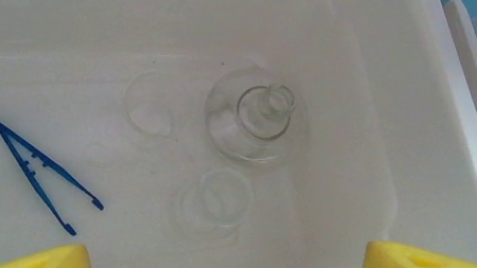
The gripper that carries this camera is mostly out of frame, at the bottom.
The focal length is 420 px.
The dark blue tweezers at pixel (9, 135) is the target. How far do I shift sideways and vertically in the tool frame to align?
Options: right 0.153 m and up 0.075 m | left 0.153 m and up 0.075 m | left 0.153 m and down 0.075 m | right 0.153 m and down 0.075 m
left 0.153 m and down 0.075 m

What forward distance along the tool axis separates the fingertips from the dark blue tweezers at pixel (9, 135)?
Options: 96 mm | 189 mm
189 mm

